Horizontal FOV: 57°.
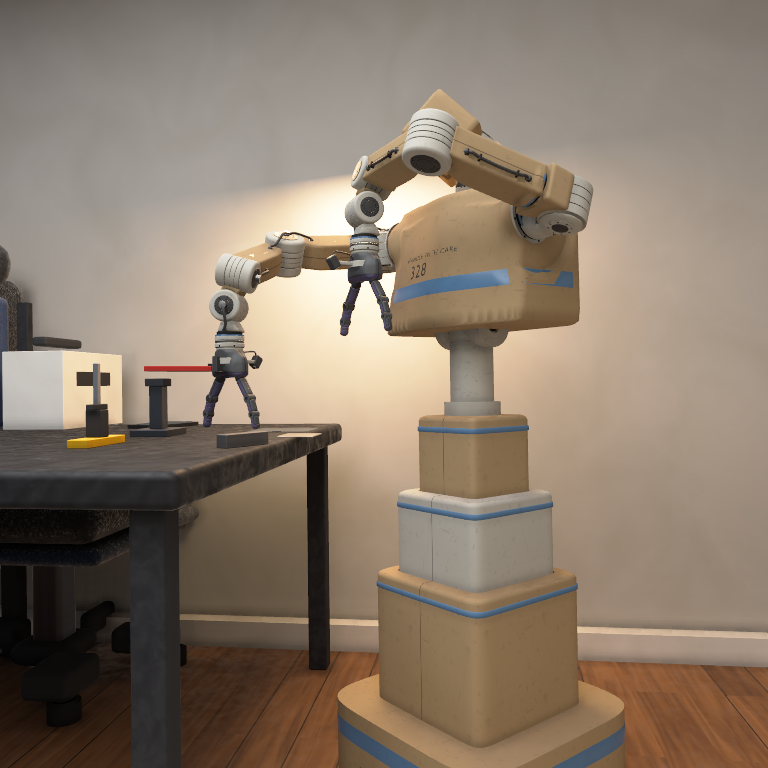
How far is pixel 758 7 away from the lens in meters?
2.287

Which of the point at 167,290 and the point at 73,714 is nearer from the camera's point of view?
the point at 73,714

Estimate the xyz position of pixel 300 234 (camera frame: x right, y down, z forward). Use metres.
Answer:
(-0.193, -0.345, 1.629)

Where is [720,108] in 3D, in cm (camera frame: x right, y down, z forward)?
(109.7, -89.8, 230.2)

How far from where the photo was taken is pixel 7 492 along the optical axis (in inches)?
42.39

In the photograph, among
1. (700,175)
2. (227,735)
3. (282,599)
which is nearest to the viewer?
(227,735)

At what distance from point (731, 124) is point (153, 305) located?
2.058m

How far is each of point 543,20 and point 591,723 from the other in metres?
2.133

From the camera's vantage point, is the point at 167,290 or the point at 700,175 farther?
the point at 167,290

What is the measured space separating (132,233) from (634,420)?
1.878 metres

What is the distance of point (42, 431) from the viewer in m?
2.067

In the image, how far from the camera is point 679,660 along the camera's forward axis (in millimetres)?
2261

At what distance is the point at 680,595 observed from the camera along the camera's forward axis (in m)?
2.318

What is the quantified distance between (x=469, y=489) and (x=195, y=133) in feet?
5.778

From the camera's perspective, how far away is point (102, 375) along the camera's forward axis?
7.752 feet

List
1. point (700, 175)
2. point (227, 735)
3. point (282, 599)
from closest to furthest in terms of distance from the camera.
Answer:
point (227, 735) → point (700, 175) → point (282, 599)

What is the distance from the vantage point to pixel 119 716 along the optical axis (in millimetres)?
1945

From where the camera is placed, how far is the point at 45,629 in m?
2.198

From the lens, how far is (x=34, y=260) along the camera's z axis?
2.612 metres

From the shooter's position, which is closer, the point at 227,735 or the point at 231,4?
the point at 227,735

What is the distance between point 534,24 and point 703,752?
2.225 m

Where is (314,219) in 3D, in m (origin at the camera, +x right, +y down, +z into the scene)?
(-0.244, -0.577, 2.476)

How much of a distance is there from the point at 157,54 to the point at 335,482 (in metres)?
1.667
